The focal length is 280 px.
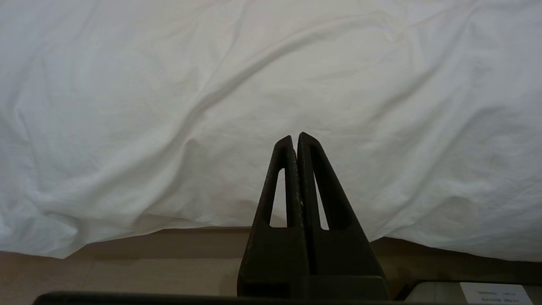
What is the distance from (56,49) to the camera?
32.5cm

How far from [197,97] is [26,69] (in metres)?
0.21

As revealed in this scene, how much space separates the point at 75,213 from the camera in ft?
1.07

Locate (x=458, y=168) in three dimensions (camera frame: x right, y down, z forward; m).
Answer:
(0.215, 0.015, 0.316)

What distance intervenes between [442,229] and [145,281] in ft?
2.31

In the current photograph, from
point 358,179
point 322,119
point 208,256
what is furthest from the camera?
point 208,256

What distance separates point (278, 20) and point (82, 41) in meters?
0.23

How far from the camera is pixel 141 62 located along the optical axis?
308 millimetres

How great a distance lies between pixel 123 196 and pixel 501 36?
0.46 meters

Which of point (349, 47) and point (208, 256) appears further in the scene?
point (208, 256)

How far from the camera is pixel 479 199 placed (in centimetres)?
31.8

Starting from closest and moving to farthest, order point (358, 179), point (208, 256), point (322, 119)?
point (322, 119)
point (358, 179)
point (208, 256)

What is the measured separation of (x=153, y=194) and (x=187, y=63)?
15.4 centimetres

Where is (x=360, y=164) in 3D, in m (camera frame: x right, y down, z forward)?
(0.095, 0.009, 0.297)

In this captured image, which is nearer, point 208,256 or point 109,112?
point 109,112

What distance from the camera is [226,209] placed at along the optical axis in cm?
35.7

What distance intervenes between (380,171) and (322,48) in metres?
0.15

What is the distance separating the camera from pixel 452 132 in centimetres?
30.1

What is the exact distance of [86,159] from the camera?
12.08 inches

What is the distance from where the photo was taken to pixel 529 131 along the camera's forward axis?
0.29m

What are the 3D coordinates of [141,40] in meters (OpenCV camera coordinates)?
(-0.151, -0.135, 0.320)

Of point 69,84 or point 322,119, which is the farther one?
point 69,84

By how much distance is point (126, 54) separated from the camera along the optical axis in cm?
31.3
